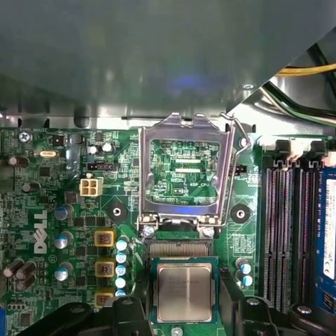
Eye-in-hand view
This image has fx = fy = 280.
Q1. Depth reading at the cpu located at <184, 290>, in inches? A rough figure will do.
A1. Around 6 inches

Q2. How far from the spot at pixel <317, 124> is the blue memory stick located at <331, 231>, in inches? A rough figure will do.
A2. Around 3 inches

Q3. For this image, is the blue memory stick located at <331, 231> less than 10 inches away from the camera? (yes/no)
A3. Yes

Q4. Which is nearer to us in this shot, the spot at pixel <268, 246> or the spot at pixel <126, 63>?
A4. The spot at pixel <126, 63>

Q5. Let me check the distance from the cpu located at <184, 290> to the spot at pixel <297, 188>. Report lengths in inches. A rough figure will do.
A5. Around 4 inches

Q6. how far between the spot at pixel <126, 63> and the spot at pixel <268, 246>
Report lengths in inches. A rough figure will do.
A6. Around 5 inches

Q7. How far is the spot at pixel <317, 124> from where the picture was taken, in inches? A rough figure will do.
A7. Around 7 inches

